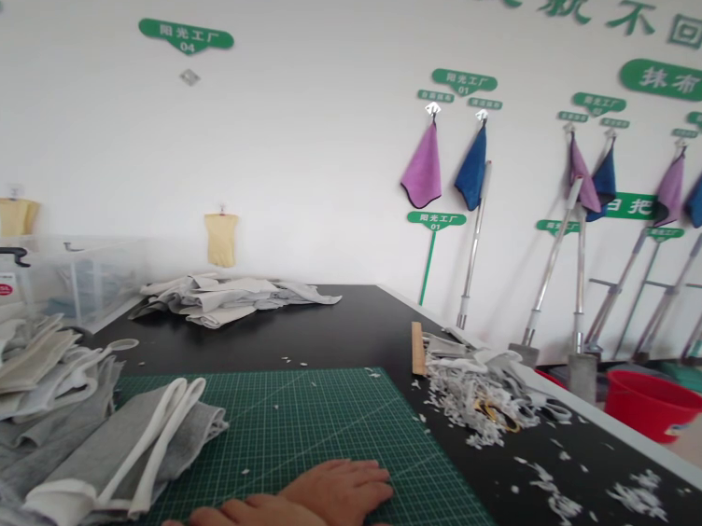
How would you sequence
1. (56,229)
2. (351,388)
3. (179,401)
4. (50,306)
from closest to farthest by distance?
1. (179,401)
2. (351,388)
3. (50,306)
4. (56,229)

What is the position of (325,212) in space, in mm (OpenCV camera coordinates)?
(-119, -302, 1285)

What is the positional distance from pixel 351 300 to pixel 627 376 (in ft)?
5.515

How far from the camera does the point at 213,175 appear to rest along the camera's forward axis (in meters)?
1.092

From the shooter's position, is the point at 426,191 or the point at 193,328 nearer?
the point at 193,328

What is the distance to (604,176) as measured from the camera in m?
1.690

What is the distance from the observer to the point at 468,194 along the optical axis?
56.99 inches

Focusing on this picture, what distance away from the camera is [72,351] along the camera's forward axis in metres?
0.418

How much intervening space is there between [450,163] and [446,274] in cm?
73.2

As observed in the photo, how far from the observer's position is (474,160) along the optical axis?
1.423m

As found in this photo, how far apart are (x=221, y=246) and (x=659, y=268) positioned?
3169mm

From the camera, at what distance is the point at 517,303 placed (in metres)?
1.791

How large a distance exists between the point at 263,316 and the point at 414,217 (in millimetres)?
945

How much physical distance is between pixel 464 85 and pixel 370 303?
131.5cm

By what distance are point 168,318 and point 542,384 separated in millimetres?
979

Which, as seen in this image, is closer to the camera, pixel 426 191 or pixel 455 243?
pixel 426 191

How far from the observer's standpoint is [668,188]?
74.88 inches

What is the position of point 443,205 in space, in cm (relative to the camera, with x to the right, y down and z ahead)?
(44.7, -37.3, 146.0)

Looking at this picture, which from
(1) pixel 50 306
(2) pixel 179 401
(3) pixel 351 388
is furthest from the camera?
(1) pixel 50 306

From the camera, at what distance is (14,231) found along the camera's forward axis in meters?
1.043

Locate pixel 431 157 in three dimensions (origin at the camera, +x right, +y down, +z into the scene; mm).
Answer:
(356, -632, 1341)

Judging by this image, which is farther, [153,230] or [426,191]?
[426,191]

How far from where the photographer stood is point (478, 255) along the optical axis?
1.615 m
